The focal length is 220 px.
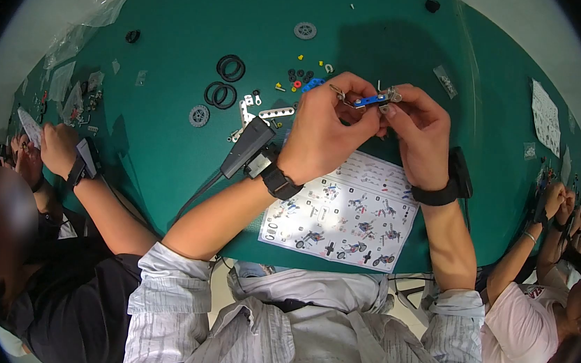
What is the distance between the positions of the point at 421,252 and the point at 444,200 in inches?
5.31

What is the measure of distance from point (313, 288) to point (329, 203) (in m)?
0.203

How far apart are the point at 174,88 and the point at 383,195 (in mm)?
379

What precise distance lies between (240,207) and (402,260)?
273mm

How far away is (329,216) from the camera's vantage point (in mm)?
304

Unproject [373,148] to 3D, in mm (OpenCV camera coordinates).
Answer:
(119, -49, 289)

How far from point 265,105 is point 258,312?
32.9 cm

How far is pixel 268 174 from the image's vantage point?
0.733ft

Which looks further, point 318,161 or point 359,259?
point 359,259

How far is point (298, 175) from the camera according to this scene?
224mm

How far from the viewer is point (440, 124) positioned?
0.192m

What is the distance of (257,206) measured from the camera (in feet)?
0.810

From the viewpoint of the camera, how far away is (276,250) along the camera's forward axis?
0.327 m

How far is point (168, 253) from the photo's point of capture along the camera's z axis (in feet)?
0.792

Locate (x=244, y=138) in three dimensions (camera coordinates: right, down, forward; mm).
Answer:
(-48, -44, 217)

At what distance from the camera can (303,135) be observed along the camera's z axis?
209 millimetres

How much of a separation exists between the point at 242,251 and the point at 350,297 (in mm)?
250

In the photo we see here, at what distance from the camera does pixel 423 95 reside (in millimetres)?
190

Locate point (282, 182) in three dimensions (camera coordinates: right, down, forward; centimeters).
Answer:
(-0.8, 0.1, 22.2)
